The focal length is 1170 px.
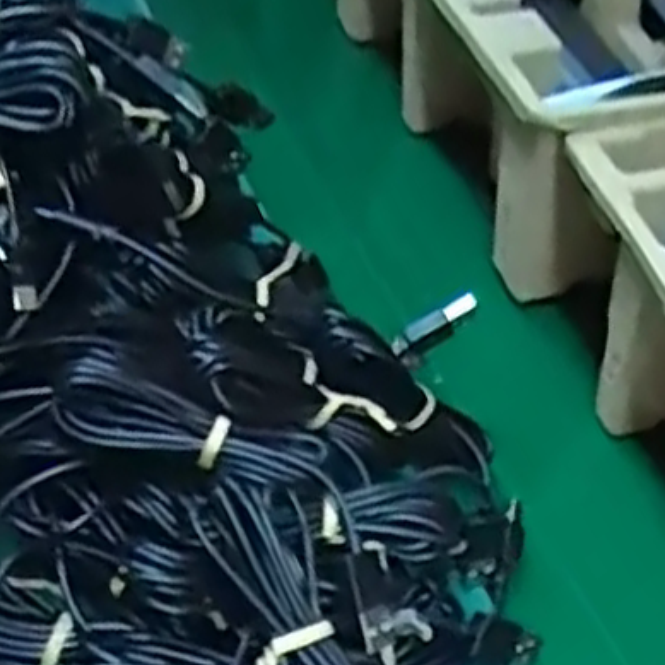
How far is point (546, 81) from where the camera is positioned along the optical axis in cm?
50.3

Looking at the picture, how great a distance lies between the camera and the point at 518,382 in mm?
510

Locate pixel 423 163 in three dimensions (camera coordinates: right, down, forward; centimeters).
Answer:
(4.9, -9.1, 63.2)

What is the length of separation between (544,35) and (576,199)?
7.0cm

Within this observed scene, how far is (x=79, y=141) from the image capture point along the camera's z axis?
1.308ft

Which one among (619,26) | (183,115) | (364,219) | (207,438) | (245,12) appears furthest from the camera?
(245,12)

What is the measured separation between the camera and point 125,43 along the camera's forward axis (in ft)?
1.496

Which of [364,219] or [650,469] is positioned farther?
[364,219]

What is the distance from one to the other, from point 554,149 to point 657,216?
0.176ft

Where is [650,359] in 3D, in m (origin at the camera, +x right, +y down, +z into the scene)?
(0.123, 0.010, 0.444)

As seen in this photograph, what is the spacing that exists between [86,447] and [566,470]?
21.2cm

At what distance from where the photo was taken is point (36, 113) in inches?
15.11

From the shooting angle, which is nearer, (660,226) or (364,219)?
(660,226)

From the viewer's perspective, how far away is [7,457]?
1.266 ft

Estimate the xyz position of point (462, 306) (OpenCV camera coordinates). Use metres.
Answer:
(0.052, -0.010, 0.461)

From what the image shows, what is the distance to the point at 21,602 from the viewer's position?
1.222 ft

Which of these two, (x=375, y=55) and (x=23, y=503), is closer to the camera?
(x=23, y=503)

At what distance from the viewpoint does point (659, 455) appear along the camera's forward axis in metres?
0.487

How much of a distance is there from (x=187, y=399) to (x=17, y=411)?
0.175 feet

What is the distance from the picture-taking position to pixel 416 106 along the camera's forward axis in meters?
0.613

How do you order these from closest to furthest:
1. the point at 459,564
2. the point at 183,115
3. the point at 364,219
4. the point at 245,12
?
the point at 459,564 < the point at 183,115 < the point at 364,219 < the point at 245,12

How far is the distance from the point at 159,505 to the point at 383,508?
75 mm

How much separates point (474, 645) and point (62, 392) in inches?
6.07
